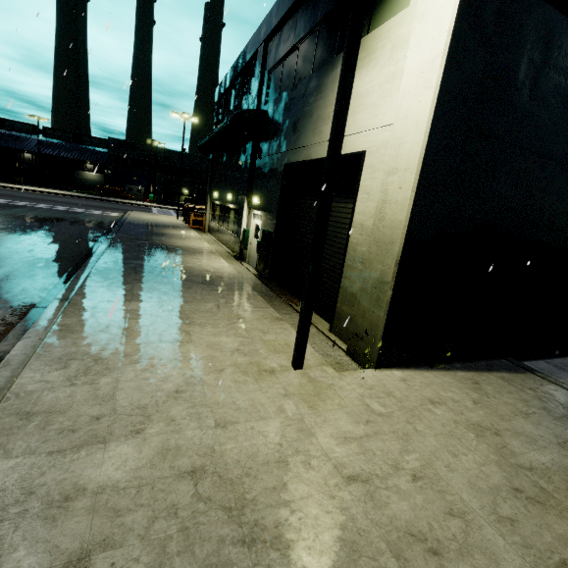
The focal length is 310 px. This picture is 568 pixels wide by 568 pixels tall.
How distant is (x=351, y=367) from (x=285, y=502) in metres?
3.72

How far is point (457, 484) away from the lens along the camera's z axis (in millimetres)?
3821

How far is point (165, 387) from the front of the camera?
4.84 metres

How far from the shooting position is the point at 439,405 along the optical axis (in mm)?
5451

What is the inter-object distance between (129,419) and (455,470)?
423cm

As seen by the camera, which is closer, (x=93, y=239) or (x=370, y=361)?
(x=370, y=361)

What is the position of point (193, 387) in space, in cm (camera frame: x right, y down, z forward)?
(-139, 160, 494)

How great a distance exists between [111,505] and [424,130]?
6679 millimetres

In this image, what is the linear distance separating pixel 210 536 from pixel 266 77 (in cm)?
1605

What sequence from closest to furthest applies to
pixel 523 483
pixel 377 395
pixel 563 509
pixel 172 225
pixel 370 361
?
pixel 563 509 < pixel 523 483 < pixel 377 395 < pixel 370 361 < pixel 172 225

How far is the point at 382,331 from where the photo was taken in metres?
6.24

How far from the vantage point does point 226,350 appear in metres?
6.27

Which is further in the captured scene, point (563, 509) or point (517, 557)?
point (563, 509)

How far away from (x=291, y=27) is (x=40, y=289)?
12.3 meters

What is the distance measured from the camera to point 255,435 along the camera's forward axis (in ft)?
13.6

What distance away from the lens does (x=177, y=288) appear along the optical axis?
381 inches

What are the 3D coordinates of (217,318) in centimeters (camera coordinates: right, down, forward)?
(-165, 84, 785)

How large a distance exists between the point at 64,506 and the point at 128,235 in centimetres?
1703

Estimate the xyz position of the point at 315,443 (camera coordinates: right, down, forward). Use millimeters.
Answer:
(413, 2078, 4139)

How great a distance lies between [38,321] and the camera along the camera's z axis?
6283mm

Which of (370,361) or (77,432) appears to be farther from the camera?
(370,361)

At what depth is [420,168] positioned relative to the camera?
5494 millimetres

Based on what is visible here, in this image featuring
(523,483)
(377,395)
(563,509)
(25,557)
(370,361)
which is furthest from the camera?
(370,361)
